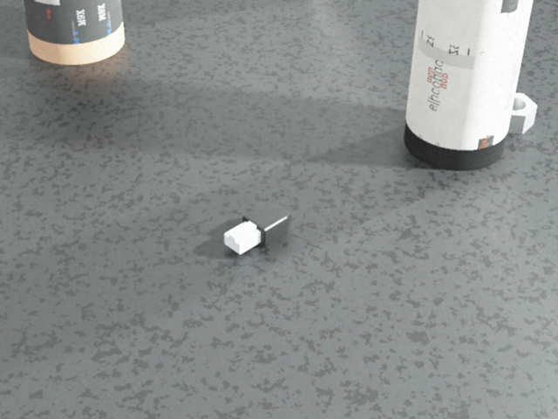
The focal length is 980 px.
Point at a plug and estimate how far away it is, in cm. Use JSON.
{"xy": [259, 227], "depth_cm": 50.5}
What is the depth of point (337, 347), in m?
0.455
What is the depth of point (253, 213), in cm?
51.4
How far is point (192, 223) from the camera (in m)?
0.526
